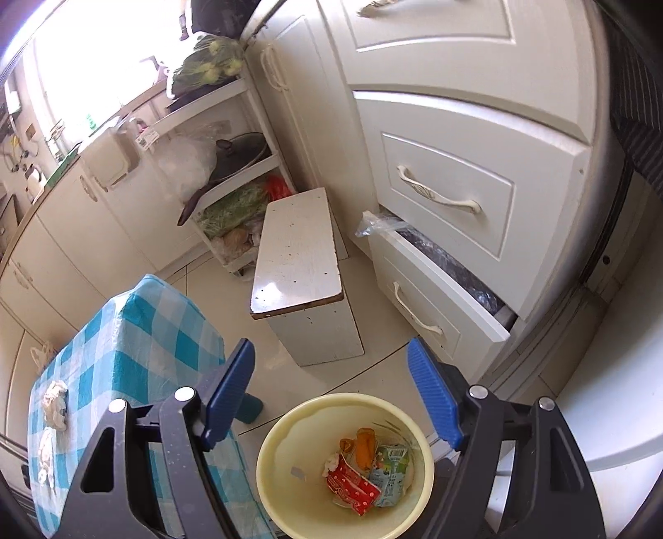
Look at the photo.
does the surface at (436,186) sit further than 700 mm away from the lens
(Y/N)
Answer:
N
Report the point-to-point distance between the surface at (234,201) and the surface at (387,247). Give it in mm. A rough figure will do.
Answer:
around 572 mm
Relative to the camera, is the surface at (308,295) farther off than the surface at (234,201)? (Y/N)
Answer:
N
